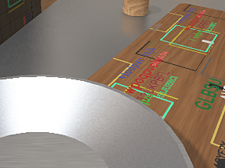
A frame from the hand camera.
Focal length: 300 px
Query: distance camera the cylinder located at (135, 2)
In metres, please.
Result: 0.390 metres
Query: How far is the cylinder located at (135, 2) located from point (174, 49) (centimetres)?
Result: 10.2 centimetres
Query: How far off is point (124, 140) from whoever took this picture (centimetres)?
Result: 18.5 centimetres
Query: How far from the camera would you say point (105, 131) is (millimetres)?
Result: 193 millimetres
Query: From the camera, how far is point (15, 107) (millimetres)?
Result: 205 millimetres
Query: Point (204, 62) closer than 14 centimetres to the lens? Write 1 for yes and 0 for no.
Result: 0
